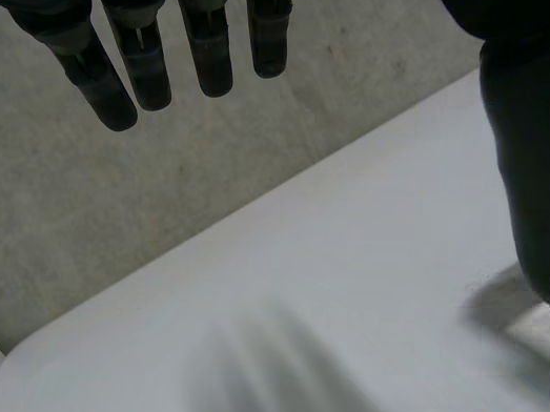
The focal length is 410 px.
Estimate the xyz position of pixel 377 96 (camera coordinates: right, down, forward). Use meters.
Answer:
(0.180, -0.193, 0.734)

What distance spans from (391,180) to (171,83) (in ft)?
1.16

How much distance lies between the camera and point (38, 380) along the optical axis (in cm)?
44.6

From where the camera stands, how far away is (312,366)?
0.26 metres

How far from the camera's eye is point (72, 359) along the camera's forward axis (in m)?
0.45

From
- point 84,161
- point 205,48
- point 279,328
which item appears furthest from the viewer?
point 84,161

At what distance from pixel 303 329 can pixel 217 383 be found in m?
0.07

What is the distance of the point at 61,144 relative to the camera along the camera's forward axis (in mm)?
583

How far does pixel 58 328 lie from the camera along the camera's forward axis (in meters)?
0.57

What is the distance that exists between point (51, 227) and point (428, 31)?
0.71m

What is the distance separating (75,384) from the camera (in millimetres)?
395

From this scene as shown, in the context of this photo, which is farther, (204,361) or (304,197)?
(304,197)

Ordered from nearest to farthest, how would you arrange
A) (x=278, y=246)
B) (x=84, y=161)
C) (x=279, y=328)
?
(x=279, y=328) → (x=278, y=246) → (x=84, y=161)

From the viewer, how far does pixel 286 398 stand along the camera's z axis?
9.71 inches

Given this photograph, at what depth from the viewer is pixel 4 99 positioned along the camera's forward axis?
55.3 cm

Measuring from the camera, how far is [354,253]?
0.36m

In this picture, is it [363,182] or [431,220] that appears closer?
[431,220]

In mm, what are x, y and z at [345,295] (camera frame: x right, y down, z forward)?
(54, 69, 312)

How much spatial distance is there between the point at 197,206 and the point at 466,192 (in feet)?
1.36

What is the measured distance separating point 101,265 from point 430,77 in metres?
0.65

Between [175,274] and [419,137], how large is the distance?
37.8cm

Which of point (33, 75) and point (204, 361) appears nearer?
point (204, 361)

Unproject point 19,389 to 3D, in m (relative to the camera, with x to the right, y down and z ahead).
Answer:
(-0.286, 0.205, 0.451)
